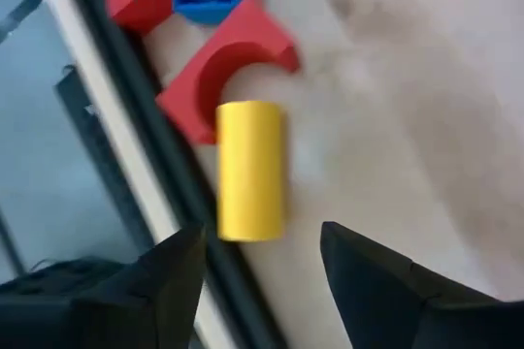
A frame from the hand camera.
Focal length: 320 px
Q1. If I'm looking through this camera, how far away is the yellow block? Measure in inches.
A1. Roughly 5 inches.

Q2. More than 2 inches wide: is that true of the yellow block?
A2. No

